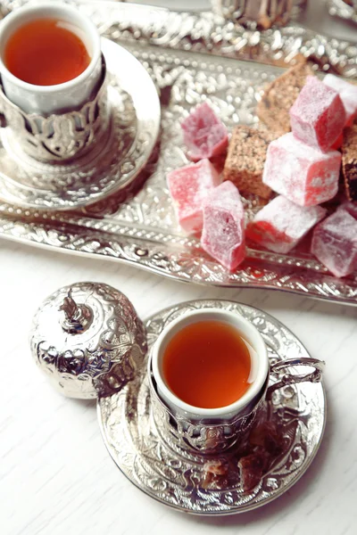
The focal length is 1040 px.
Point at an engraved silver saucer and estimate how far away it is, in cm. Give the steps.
Pixel: (190, 468)
Opposite edges: (113, 459), (324, 399)
Span in pixels = √((324 - 113)² + (459 - 399)²) = 219 px
Actual span ≈ 11.2 cm
Depth = focal length × actual span / span in pixels = 1040 × 11.2 / 219 = 53.2 cm
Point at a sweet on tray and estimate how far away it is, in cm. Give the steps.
Pixel: (224, 226)
Opposite edges: (223, 182), (227, 268)
Span in pixels = √((227 - 223)² + (268 - 182)²) = 86 px
Actual span ≈ 4.6 cm
Depth = focal length × actual span / span in pixels = 1040 × 4.6 / 86 = 55.6 cm
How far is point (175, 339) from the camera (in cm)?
50.1
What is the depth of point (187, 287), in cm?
58.3
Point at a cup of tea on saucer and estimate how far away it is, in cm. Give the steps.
Pixel: (214, 380)
Opposite edges: (153, 415), (312, 358)
Span in pixels = √((312 - 153)² + (415 - 358)²) = 169 px
Actual span ≈ 8.1 cm
Depth = focal length × actual span / span in pixels = 1040 × 8.1 / 169 = 49.8 cm
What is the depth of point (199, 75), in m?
0.629
